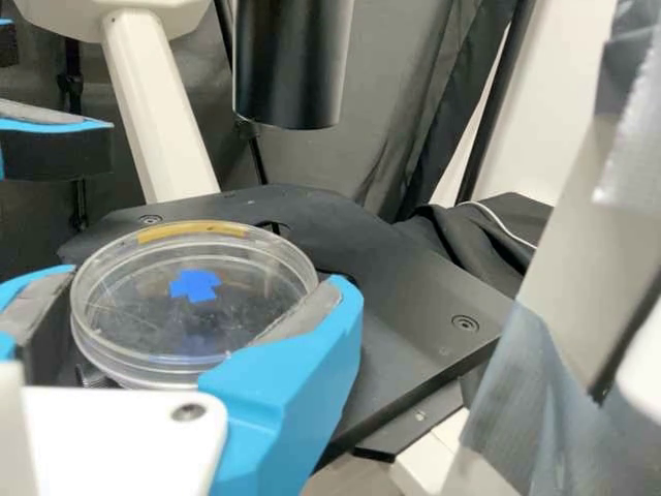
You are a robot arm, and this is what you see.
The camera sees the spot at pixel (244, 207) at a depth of 11.5 inches.
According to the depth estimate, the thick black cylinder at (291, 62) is 6.7 inches from the camera.
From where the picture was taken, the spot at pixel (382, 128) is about 38.3 inches away.
